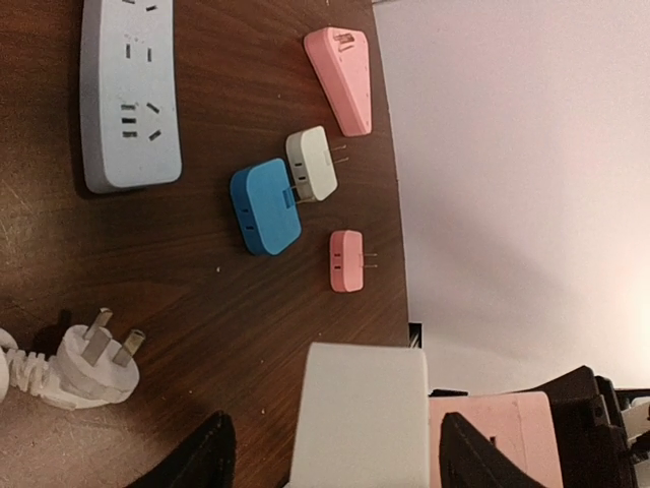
Query: left or right of the gripper, the blue adapter at (264, 205)?
Result: left
Query: What's the sideways correction so the jaws line up with the loose white plug?
Result: left: 0.087 m
Query: How much approach distance remains between the fingertips and the pink cube?
Result: 0.006 m
Query: How big is the sideways gap from the hand to the pink cube, and which way?
Result: right: 0.065 m
Query: Teleop check — nudging the hand 0.43 m forward, would it still be short of the white adapter at (312, 163)? Return a boolean.
Result: false
Query: I need to center on the white adapter at (312, 163). Shift left or right?
Result: left
Query: How far must the end effector move forward until its tips are level with the blue adapter at (264, 205)?
Result: 0.163 m
Query: What is the up/down distance the TCP must travel in the tool frame to align with the white adapter at (312, 163)?
Result: up: 0.038 m
